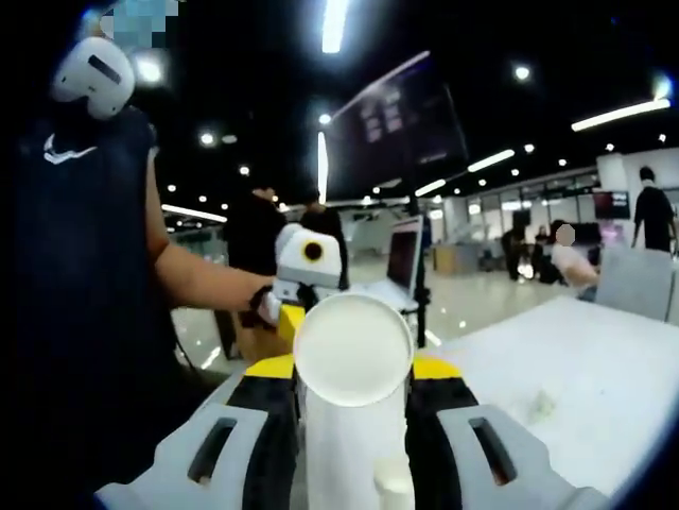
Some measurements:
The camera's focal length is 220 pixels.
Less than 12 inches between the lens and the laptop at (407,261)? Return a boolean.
False
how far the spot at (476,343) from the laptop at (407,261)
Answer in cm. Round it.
34 centimeters
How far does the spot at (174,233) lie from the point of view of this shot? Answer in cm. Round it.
472 centimeters
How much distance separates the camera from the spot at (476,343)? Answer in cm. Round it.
58 centimeters
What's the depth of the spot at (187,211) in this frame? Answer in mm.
4634 millimeters
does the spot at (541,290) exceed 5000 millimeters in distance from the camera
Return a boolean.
False
